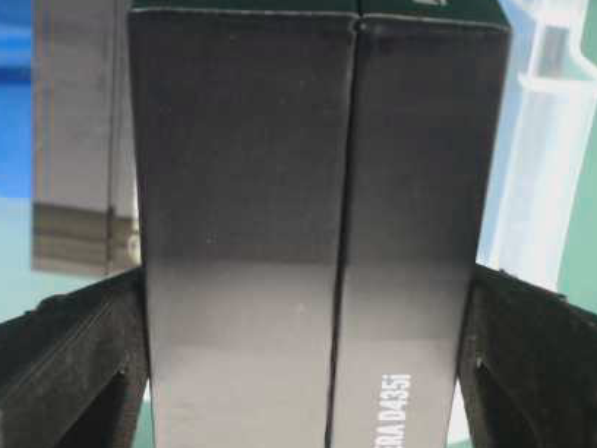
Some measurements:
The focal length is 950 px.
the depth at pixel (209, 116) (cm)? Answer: 11.8
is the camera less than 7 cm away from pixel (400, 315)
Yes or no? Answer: No
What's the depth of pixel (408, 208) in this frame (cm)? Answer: 12.7
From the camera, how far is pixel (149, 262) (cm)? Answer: 13.1
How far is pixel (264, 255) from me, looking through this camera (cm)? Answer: 13.0
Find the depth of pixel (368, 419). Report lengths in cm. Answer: 14.9
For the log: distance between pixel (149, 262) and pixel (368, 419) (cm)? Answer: 4.4
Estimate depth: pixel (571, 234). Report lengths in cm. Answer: 47.5
